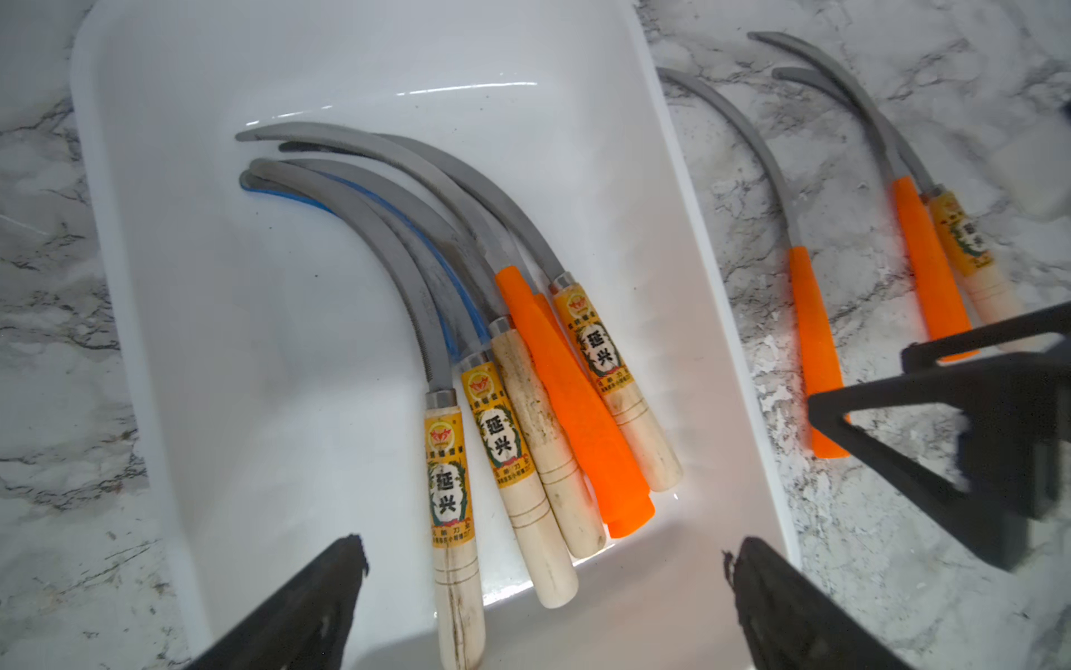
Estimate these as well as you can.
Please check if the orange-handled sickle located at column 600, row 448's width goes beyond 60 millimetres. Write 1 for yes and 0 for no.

0

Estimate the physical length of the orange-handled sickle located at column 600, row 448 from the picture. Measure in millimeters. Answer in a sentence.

The longest visible dimension of the orange-handled sickle located at column 600, row 448 is 152 millimetres.

